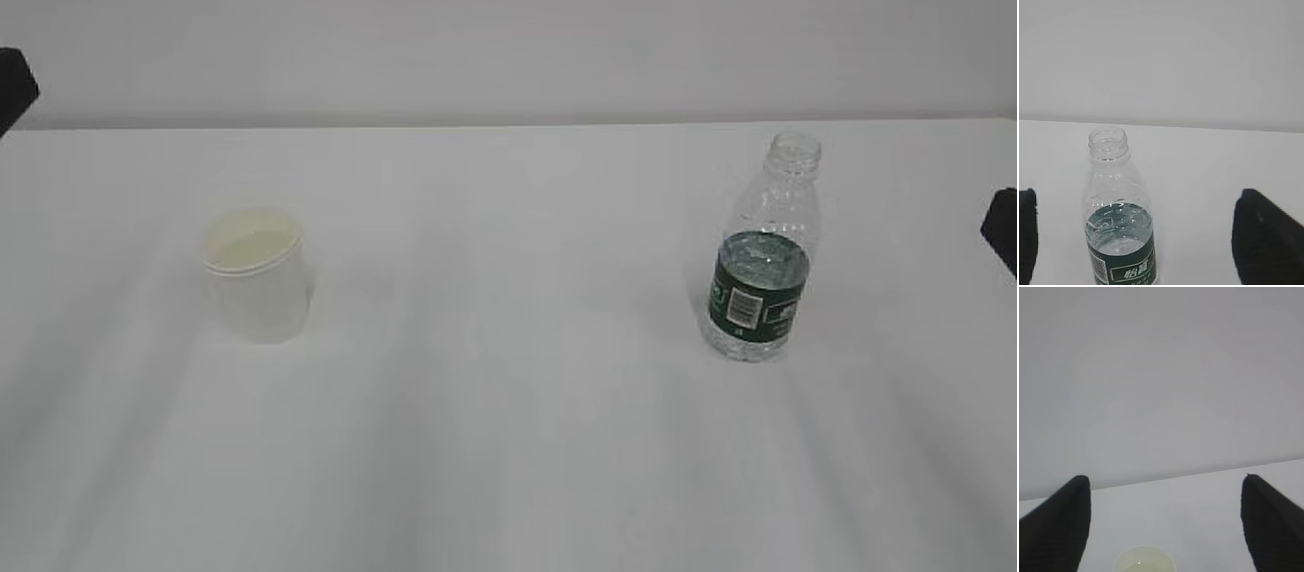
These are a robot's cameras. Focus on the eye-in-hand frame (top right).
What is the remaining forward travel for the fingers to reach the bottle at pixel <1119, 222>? 14.0 cm
